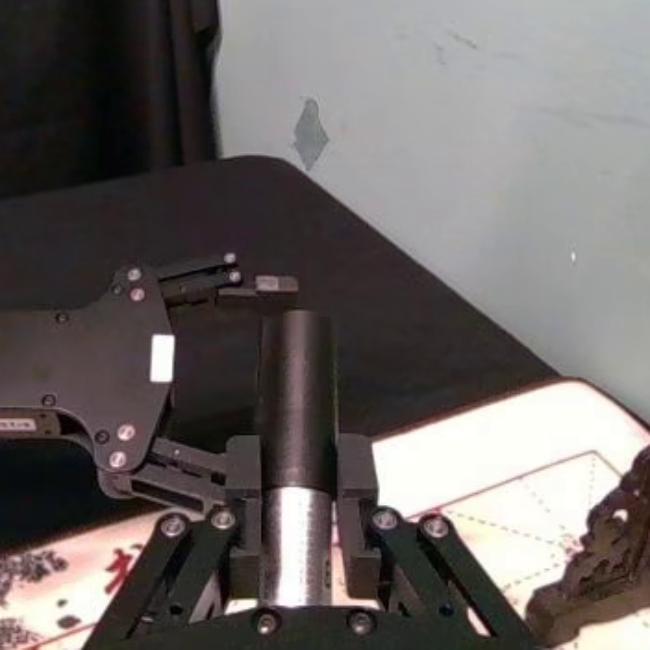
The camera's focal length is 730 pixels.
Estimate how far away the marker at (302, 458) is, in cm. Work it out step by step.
True size: about 1.6 cm
Edges: (262, 458), (336, 458)
Size in pixels = 336 - 262 = 74 px
Distance = focal length * true size / size in pixels = 730 * 1.6 / 74 = 15.8 cm
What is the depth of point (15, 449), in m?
0.41
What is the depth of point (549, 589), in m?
0.30
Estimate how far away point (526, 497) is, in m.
0.37
